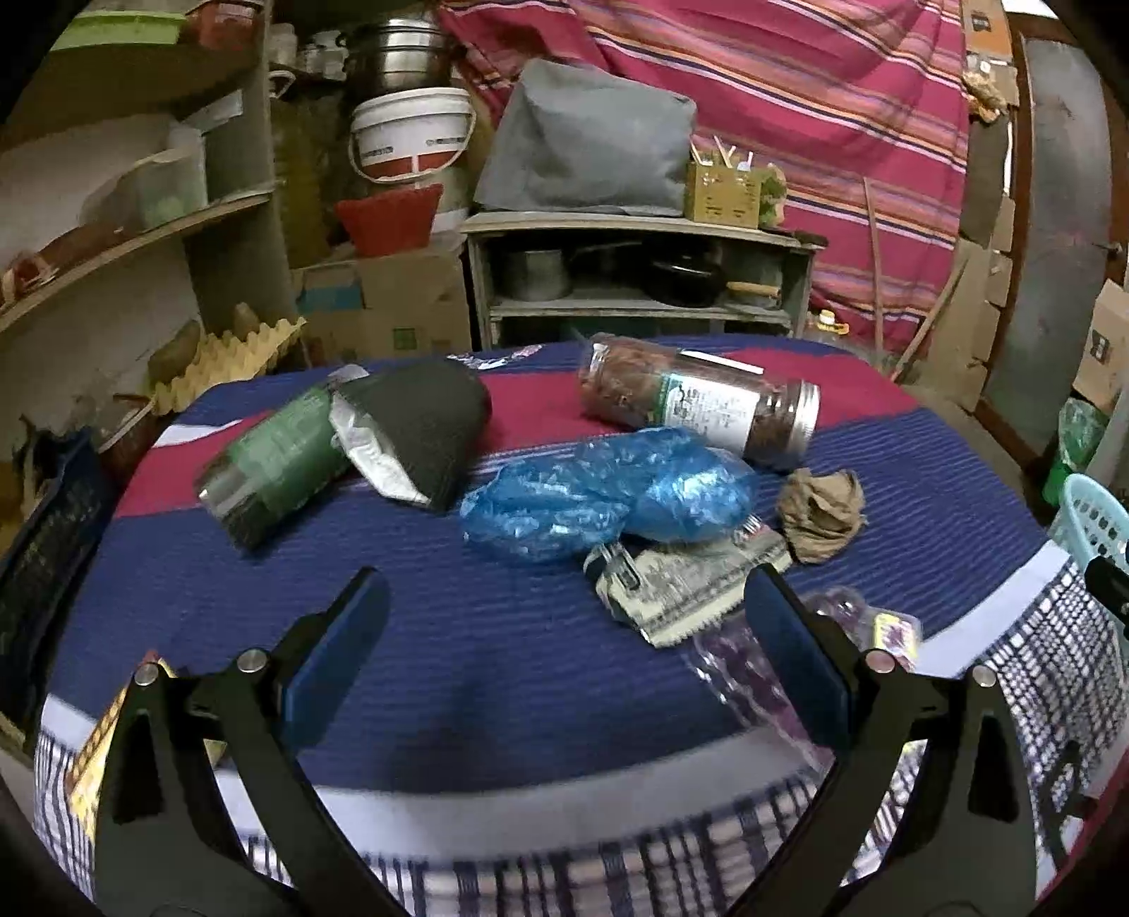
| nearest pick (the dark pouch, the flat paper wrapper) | the flat paper wrapper |
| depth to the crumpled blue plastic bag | 18.2 centimeters |
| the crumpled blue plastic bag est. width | 4.6 centimeters |
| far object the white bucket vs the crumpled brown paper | the white bucket |
